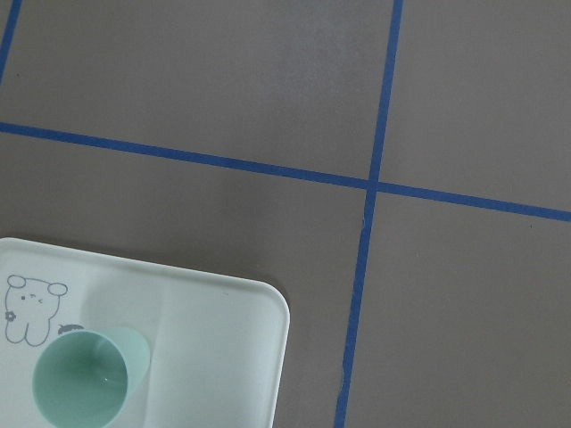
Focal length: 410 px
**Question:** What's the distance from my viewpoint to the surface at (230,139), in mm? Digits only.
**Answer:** 424

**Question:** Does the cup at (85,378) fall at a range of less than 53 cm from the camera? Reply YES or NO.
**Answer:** YES.

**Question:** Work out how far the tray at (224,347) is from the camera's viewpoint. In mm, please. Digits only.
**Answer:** 399

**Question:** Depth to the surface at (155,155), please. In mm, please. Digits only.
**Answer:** 421

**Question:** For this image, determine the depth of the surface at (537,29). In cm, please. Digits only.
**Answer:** 43.8

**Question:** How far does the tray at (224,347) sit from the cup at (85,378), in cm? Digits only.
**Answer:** 13.0

